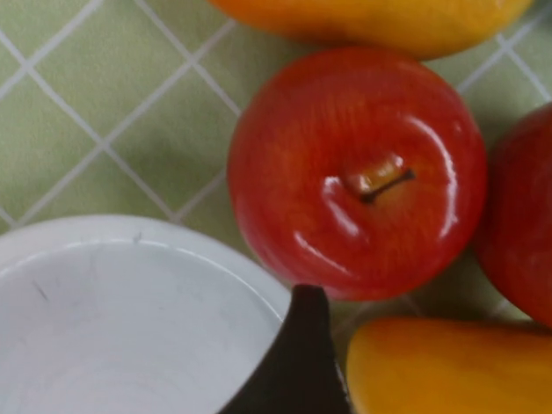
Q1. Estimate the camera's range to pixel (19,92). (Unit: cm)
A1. 20.8 cm

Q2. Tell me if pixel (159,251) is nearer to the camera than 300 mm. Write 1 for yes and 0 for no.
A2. 1

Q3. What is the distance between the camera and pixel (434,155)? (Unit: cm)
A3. 15.9 cm

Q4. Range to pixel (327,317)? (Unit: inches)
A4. 3.8 in

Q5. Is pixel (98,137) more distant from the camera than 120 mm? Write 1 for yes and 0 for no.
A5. 1

